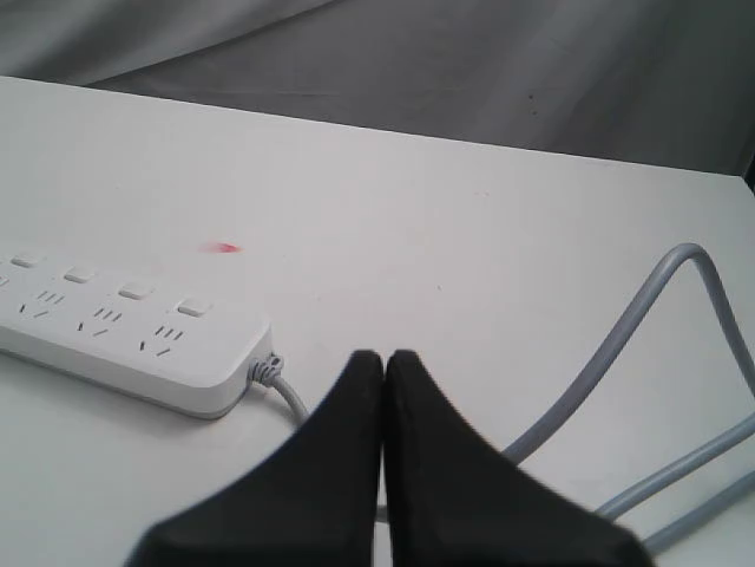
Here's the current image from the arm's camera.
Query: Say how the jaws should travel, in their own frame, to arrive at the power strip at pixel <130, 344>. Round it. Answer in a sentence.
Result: The fingertips will meet the power strip at pixel <130, 344> after a gripper-frame move of 14 centimeters left, 9 centimeters down and 19 centimeters forward.
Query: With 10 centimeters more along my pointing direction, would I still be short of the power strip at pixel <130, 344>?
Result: Yes.
